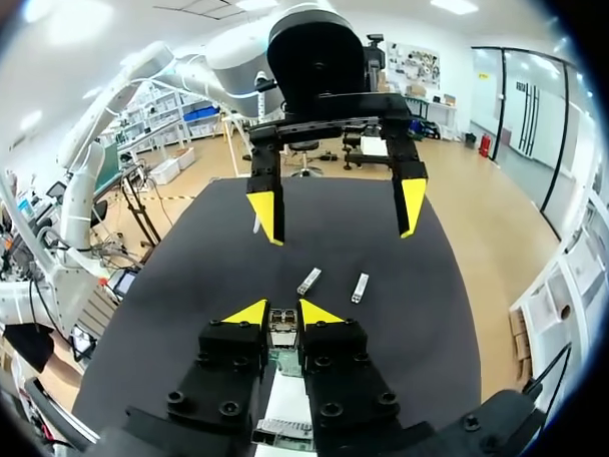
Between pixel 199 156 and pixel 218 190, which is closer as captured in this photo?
pixel 218 190

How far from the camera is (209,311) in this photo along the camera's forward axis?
0.310 metres

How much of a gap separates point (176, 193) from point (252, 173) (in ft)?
8.462

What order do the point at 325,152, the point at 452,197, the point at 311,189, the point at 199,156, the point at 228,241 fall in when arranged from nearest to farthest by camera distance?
1. the point at 228,241
2. the point at 311,189
3. the point at 452,197
4. the point at 325,152
5. the point at 199,156

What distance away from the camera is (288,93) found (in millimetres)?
142

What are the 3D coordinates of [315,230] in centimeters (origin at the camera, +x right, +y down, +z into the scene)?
(2.2, 0.3, 44.8)

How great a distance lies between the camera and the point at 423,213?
1.534ft

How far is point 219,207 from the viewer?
1.754ft

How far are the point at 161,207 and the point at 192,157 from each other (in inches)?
50.06

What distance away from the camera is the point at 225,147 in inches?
126.57

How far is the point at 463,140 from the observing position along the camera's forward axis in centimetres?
325.0

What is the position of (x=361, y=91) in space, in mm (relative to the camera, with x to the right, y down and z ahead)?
(48, -110, 140)

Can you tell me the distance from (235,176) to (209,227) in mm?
2050

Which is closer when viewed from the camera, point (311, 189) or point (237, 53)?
point (237, 53)

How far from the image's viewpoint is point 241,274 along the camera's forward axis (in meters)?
0.370

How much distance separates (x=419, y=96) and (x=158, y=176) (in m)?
4.694

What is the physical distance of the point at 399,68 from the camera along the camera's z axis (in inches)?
109.21

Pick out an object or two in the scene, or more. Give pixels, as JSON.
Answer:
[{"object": "optical module", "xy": [282, 326]}]
